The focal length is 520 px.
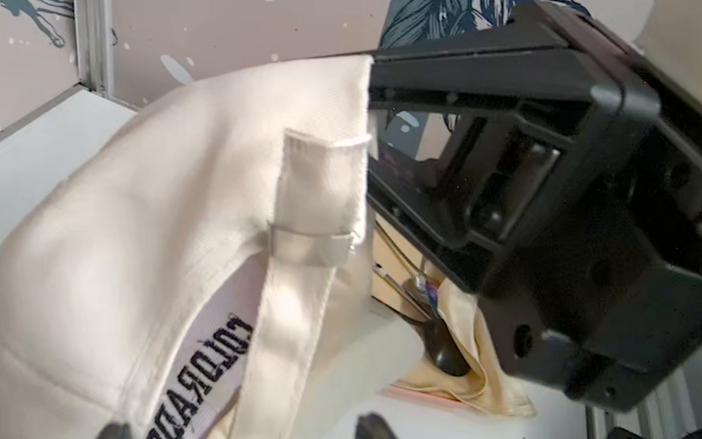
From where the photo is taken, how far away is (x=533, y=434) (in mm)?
530

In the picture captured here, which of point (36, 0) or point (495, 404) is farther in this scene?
point (36, 0)

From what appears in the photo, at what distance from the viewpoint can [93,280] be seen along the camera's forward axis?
128 millimetres

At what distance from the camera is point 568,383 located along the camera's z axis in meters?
0.147

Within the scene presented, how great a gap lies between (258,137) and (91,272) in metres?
0.056

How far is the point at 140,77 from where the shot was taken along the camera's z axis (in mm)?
757

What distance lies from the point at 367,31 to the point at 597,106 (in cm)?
53.3

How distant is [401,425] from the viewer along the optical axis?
49.6 centimetres

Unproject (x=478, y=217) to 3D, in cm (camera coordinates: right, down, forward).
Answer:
(3.3, -0.2, 15.3)

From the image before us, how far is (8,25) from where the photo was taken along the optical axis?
59.8cm

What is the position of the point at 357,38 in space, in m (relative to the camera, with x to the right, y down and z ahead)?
(0.006, -0.210, 0.635)

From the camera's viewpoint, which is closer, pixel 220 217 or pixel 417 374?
pixel 220 217

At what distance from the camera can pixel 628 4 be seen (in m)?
0.553

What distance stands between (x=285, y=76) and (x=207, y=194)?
3.7cm

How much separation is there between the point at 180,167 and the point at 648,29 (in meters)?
0.137

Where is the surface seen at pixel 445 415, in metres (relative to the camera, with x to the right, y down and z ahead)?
(0.076, 0.159, 0.516)

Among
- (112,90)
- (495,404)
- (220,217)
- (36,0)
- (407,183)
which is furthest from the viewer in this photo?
(112,90)

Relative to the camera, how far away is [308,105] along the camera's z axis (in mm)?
131

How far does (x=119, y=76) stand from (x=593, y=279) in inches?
31.32

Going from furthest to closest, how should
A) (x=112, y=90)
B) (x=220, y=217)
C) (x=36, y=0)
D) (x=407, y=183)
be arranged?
(x=112, y=90), (x=36, y=0), (x=407, y=183), (x=220, y=217)

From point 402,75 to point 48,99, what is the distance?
757 millimetres

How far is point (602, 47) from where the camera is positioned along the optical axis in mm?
154

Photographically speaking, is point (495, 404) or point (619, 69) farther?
point (495, 404)
